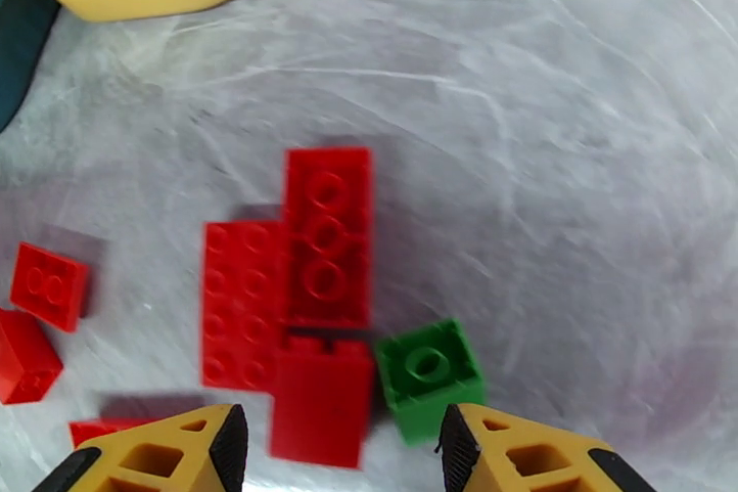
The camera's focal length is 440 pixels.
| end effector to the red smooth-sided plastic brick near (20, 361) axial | 0.040 m. |
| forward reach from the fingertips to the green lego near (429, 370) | 0.043 m. |
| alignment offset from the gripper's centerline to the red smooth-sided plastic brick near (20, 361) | Left: 0.149 m, down: 0.044 m. |
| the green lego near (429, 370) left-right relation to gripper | Right. |
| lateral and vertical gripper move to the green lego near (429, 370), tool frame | Right: 0.029 m, down: 0.030 m. |
